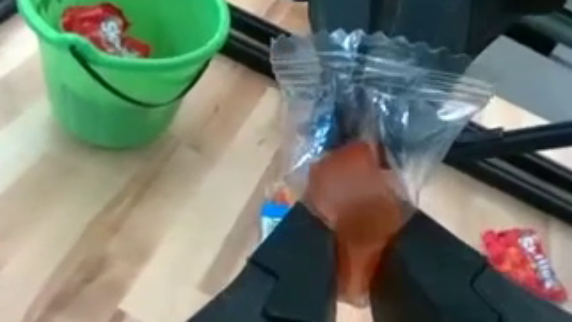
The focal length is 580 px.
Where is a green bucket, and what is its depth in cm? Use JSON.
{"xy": [114, 93], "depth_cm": 43.2}
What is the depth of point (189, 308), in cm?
44.2
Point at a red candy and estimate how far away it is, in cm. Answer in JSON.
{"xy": [514, 249], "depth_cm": 58.0}
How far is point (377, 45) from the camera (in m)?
0.09
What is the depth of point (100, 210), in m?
0.48
